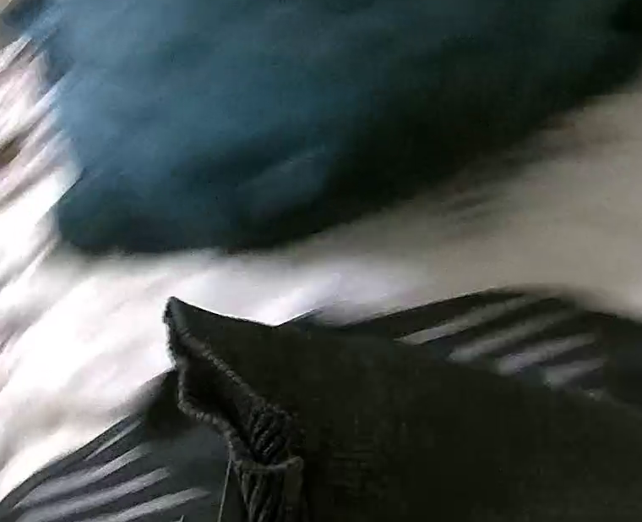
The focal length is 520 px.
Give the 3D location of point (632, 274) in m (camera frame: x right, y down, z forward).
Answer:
(0.149, 0.002, 0.216)

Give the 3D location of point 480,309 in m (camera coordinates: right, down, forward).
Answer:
(0.072, 0.020, 0.226)

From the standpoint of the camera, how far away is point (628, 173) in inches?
9.91

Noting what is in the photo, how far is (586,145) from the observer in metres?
0.27

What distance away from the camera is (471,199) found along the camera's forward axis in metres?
0.26

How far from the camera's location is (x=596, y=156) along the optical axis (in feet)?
0.86

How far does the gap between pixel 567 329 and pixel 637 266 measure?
5.4cm

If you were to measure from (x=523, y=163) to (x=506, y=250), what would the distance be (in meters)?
0.06

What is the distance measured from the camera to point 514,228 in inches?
9.70

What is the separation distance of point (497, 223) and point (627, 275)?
7.0 centimetres

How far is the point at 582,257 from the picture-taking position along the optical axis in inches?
9.00

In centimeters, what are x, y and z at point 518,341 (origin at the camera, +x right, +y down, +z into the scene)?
(8.6, 3.3, 21.2)

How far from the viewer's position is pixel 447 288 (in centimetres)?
23.5

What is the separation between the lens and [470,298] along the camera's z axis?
0.23 m

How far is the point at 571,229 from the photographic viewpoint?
239 millimetres
